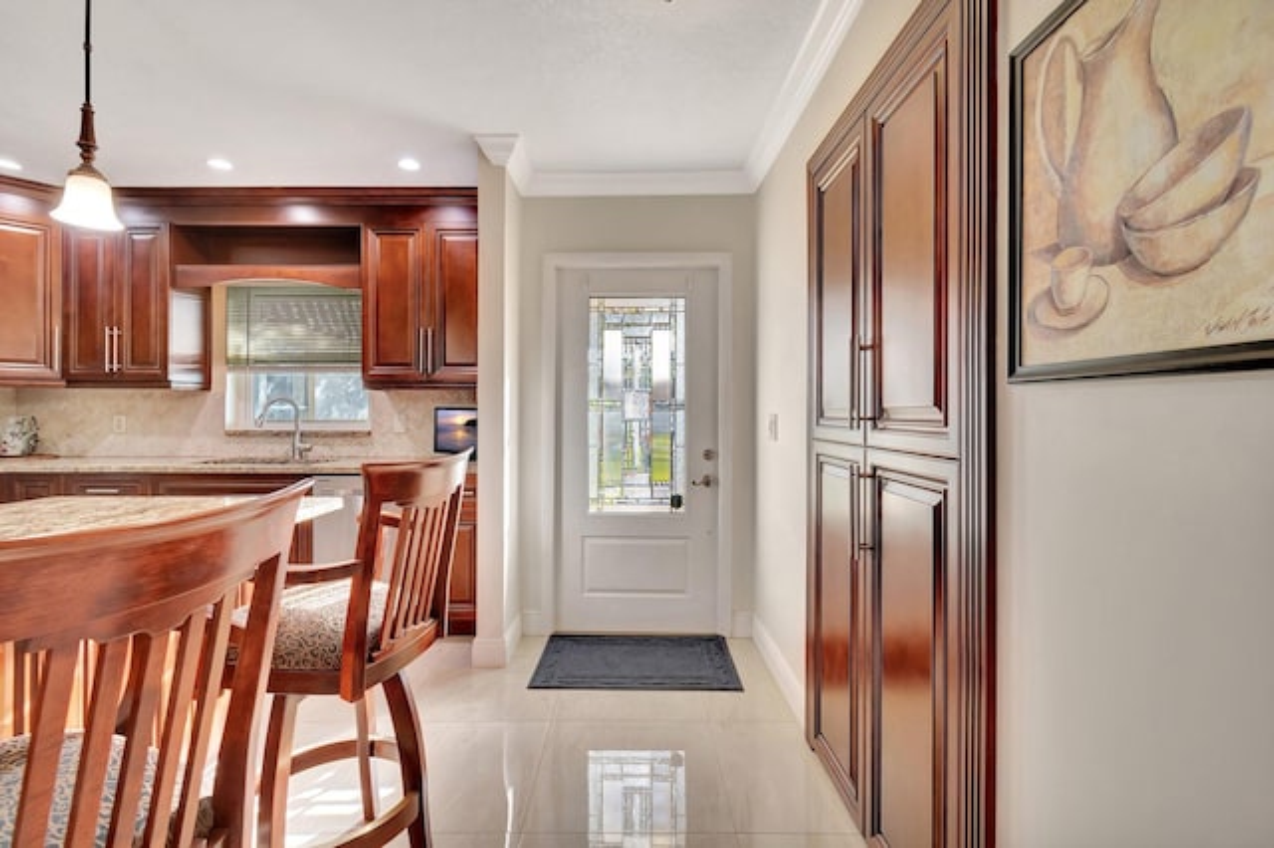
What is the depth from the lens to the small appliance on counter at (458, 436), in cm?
394.7
